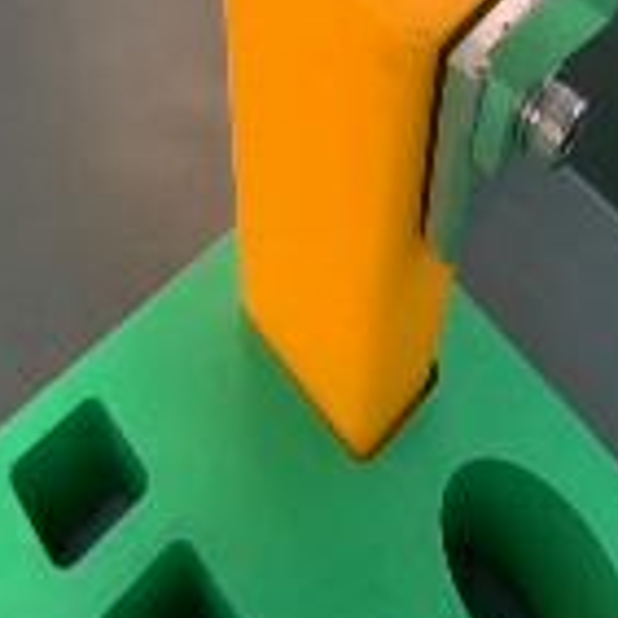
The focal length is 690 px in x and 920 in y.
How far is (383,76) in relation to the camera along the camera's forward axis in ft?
0.36

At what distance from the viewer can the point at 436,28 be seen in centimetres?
10.4

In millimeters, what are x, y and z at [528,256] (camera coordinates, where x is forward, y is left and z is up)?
(286, -92, 17)

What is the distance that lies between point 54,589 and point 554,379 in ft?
0.60

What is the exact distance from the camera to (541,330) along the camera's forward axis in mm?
270

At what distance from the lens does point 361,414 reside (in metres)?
0.17

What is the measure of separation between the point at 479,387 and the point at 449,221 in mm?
80

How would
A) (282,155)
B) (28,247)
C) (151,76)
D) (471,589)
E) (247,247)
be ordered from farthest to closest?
(151,76), (28,247), (471,589), (247,247), (282,155)

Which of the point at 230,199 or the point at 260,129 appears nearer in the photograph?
the point at 260,129

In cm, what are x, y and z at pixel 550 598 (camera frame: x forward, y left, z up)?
(20.6, -7.2, -6.5)

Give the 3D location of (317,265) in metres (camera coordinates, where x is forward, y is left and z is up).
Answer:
(0.154, -0.002, 0.007)

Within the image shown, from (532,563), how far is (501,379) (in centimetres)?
4.4

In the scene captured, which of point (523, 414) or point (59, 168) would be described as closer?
point (523, 414)

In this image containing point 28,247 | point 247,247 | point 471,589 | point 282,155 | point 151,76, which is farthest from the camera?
point 151,76

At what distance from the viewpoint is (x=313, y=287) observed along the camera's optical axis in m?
0.16

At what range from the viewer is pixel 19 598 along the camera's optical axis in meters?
0.16

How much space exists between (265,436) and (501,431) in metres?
0.07

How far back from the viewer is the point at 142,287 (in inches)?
10.30

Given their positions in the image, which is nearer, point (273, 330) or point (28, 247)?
point (273, 330)

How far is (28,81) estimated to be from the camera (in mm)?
302

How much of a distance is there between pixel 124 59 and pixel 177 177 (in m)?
0.06

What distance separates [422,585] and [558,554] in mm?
49

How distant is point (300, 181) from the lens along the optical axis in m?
0.14
